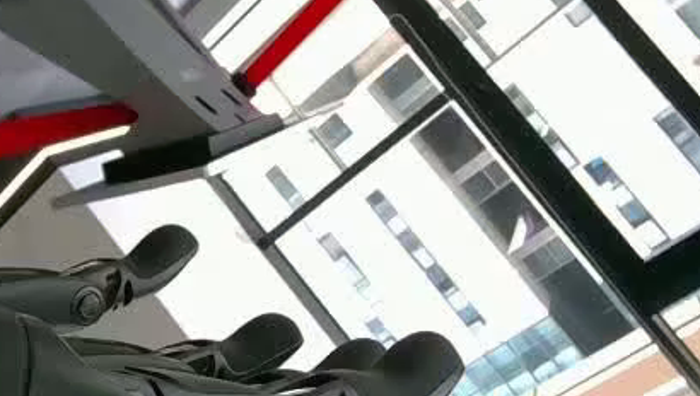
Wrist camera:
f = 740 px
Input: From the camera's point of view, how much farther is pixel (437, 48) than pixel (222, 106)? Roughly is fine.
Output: 2.3 metres
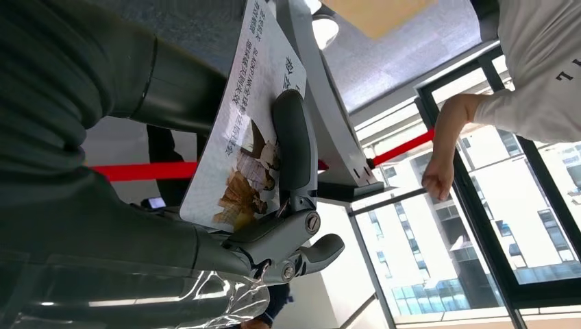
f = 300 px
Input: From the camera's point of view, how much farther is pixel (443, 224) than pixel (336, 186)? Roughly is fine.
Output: 2.0 metres
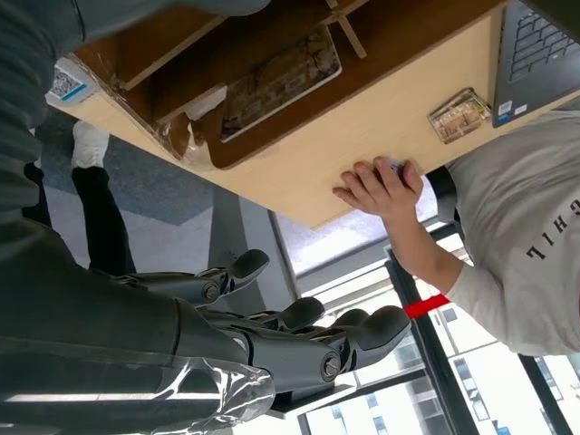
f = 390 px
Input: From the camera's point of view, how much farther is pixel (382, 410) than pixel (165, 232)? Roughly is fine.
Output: 1.2 metres
